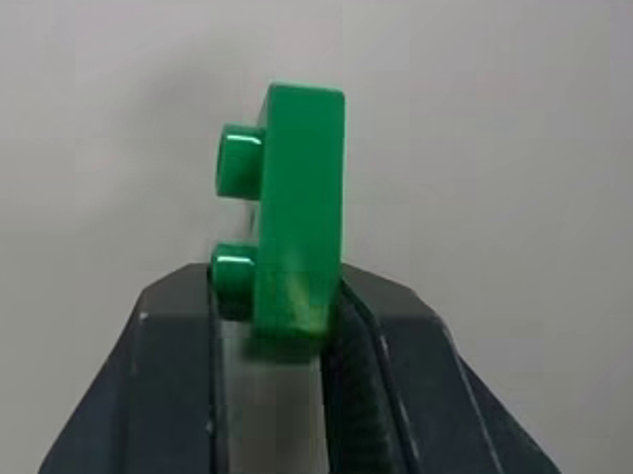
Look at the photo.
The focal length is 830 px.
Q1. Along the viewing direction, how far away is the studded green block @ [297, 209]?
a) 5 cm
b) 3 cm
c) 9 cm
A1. c

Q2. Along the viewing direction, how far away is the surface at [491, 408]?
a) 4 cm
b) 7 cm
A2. b

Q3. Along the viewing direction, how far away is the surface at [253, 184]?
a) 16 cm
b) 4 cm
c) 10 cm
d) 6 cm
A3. c

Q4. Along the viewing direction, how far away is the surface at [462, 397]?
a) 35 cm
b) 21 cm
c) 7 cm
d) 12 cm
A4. c

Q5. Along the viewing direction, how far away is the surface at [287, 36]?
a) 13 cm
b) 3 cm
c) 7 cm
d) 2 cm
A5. a

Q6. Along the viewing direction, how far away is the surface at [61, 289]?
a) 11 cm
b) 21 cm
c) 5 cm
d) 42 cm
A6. a

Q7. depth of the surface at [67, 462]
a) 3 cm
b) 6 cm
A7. b

